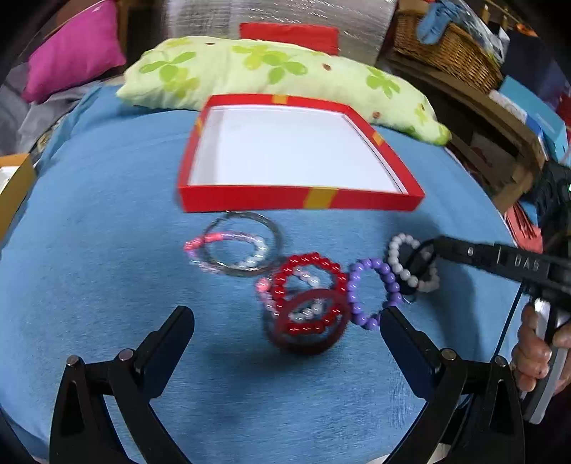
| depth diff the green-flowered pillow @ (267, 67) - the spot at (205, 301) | 16.0 centimeters. |
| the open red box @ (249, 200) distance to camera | 18.7 centimeters. |
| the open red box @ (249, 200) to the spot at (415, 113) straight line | 48.1 centimeters. |
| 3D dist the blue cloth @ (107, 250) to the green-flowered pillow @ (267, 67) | 38.7 centimeters. |
